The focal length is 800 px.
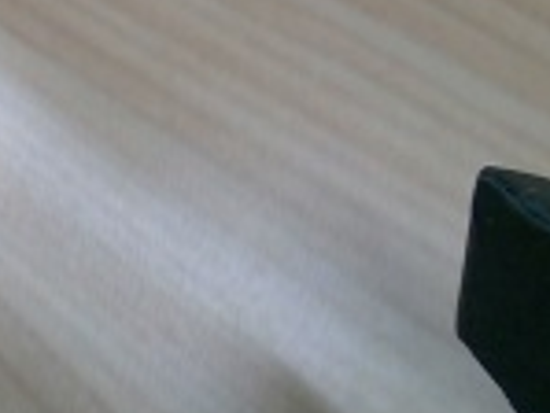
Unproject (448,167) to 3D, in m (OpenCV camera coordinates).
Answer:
(0.030, -0.007, 0.153)

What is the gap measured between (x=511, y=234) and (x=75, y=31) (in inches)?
3.32

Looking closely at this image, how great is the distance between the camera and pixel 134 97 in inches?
5.47

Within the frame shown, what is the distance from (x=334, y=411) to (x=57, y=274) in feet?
0.153

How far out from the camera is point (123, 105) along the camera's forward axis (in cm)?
13.8

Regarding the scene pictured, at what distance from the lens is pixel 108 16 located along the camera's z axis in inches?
5.70

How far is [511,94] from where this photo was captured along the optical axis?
16.5cm

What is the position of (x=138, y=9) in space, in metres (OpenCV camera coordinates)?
(-0.026, -0.037, 0.147)

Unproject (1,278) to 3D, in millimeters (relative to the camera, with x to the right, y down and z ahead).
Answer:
(-42, 11, 118)

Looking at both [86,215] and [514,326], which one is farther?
[86,215]

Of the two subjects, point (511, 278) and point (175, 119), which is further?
point (175, 119)

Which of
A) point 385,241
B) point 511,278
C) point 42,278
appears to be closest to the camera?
point 511,278

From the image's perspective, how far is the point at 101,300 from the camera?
0.122 meters

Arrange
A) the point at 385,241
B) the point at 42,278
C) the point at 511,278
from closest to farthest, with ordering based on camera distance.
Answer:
the point at 511,278
the point at 42,278
the point at 385,241

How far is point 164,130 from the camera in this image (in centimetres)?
13.8

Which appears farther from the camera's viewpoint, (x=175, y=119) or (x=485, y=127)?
(x=485, y=127)

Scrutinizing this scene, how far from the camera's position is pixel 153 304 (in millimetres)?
125

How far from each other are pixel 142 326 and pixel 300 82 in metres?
0.056

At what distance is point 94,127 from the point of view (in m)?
0.134

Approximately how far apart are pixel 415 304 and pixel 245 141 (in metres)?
0.039

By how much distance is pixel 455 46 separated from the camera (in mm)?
166

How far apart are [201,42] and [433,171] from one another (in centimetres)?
4.8
